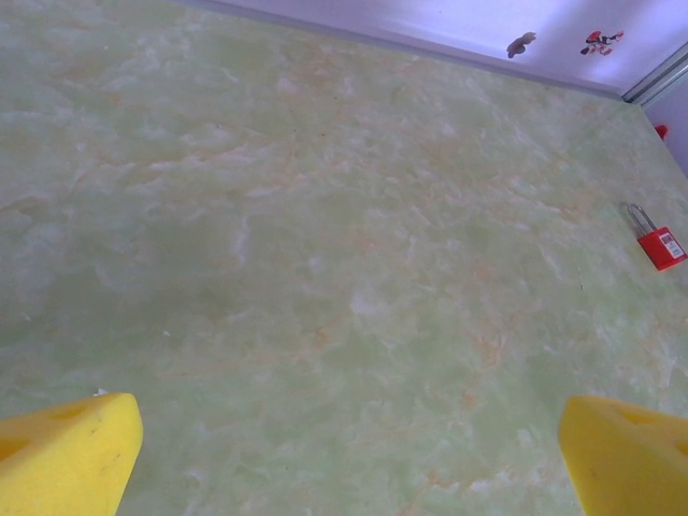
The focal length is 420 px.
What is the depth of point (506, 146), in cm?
49.4
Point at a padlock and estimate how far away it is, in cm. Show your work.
Location: (660, 246)
Endpoints: (630, 204), (674, 265)
Size in the image = sqrt((674 - 630)^2 + (265 - 204)^2) = 75 px
True size: about 9.6 cm
Distance from the camera = focal length * true size / size in the image = 420 * 9.6 / 75 = 53.8 cm
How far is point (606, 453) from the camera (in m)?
0.077
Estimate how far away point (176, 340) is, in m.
0.256
